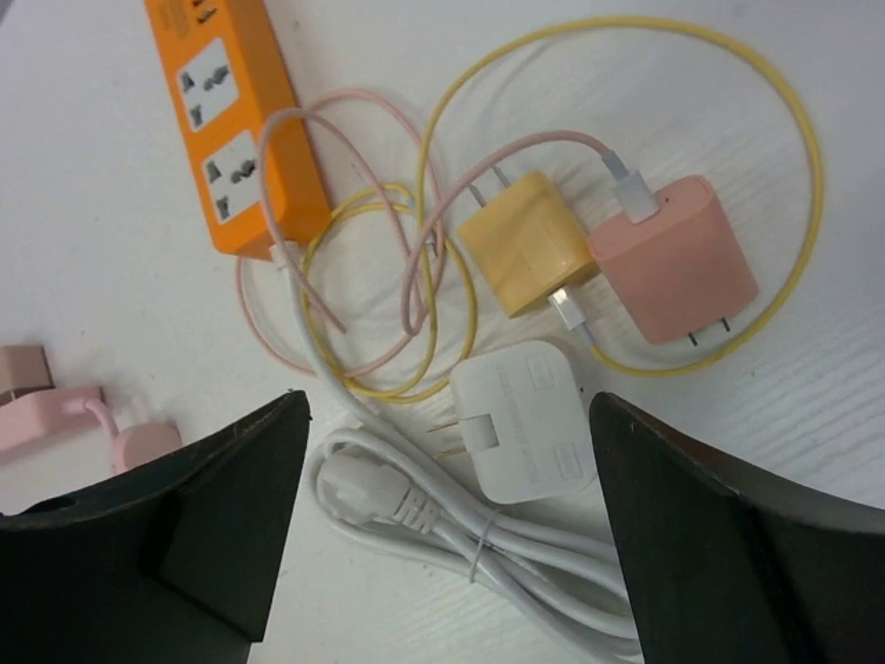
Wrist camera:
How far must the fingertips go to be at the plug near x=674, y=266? 8.8 cm
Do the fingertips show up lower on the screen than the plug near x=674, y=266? yes
